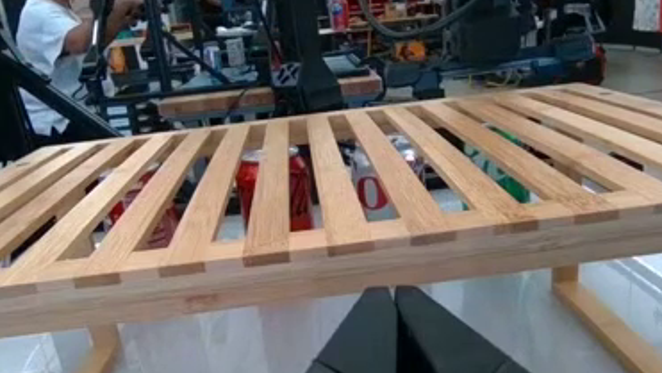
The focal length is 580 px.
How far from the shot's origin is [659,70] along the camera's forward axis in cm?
512.0

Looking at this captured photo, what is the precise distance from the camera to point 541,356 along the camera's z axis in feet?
1.28

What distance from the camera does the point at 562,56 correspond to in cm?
50.2

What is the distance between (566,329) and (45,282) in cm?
36.9

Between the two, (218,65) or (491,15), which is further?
(218,65)

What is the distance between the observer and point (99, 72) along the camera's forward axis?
2022mm

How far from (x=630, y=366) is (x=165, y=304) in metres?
0.32

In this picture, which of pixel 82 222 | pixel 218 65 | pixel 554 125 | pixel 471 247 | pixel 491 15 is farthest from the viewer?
pixel 218 65

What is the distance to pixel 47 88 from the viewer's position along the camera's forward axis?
27.89 inches

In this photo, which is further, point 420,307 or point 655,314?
point 655,314

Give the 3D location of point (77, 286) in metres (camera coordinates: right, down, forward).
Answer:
(-0.074, 0.029, 0.167)

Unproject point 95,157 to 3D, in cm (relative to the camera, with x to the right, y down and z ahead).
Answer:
(-13.2, -1.6, 32.6)

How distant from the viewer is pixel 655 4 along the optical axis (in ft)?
16.83

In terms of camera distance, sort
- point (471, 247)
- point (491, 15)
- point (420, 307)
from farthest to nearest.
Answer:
point (491, 15), point (471, 247), point (420, 307)

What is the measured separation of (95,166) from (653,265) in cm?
46.2

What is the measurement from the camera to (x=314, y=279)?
17.5cm

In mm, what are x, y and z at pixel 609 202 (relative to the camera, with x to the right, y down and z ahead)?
(90, 5, 187)

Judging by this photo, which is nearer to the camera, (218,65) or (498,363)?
(498,363)

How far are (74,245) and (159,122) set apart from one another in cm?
198.2

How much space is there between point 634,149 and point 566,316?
0.23 metres

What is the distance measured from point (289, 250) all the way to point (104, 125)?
24.25 inches

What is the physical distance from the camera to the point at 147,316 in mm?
172

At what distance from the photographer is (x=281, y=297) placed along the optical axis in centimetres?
17.6
